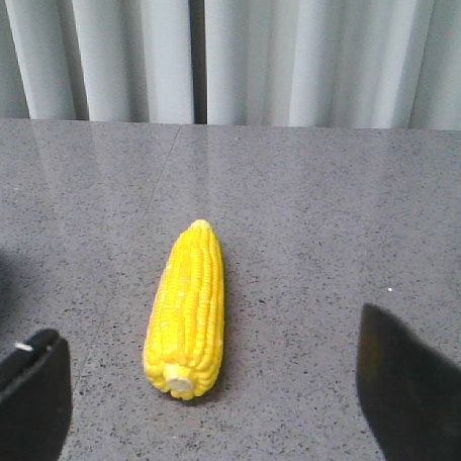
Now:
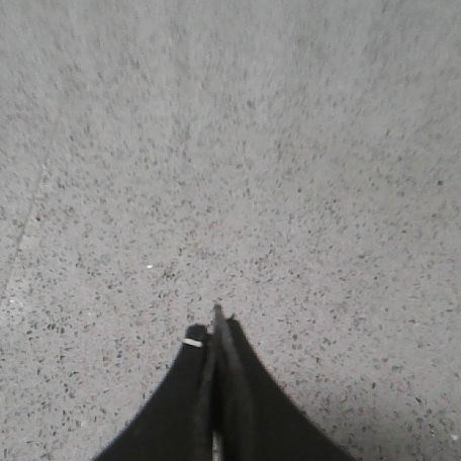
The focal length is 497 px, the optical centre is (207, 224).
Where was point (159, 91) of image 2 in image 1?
hidden
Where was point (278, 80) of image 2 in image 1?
[284, 281]
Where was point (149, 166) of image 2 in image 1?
hidden
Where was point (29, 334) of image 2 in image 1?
out of view
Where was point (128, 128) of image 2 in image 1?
hidden
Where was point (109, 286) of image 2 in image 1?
[138, 454]
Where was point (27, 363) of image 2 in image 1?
out of view
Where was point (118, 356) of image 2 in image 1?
out of view
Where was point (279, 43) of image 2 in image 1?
[284, 254]
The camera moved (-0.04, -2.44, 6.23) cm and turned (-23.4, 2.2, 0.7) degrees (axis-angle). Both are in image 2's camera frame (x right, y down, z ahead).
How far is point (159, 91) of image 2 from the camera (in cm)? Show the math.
Same point in image 1: hidden, so can't triangulate
Estimated depth ≈ 33.7 cm
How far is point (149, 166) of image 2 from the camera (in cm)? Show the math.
Same point in image 1: hidden, so can't triangulate
Estimated depth ≈ 30.2 cm
